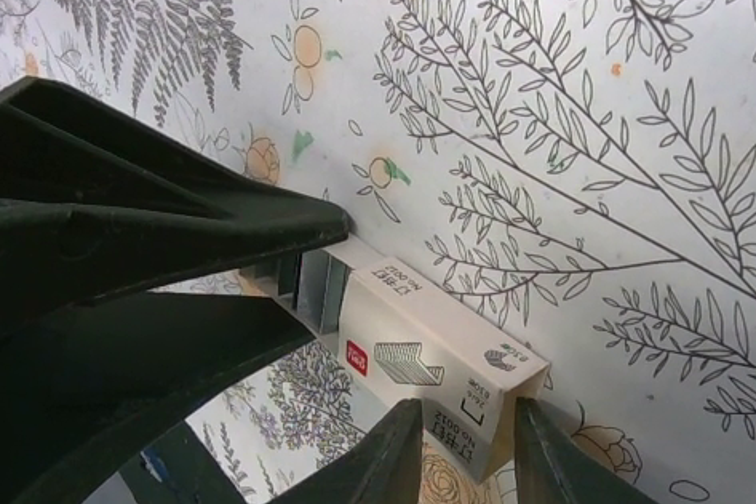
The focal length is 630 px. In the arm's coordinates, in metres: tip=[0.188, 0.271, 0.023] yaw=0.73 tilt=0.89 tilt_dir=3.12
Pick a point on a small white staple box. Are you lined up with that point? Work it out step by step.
Small white staple box: pixel (411, 341)
Going straight down, the gripper lands at: (467, 412)
Offset right in the image ≈ -0.016 m
Offset up in the image ≈ 0.015 m
Image right, in the arm's axes = (cos(yaw), sin(yaw)) = (cos(0.73), sin(0.73)) = (0.745, 0.667)
Image up, in the arm's axes = (-sin(yaw), cos(yaw)) = (-0.667, 0.745)
Move = offset right × image right + offset up × image up = -0.016 × (0.745, 0.667) + 0.015 × (-0.667, 0.745) = (-0.022, 0.001) m
New position = tip + move = (0.188, 0.271) + (-0.022, 0.001) = (0.166, 0.272) m
Distance to move = √((-0.022)² + 0.001²) = 0.022 m
Lined up (within 0.02 m)? 0.022 ≥ 0.02, so no
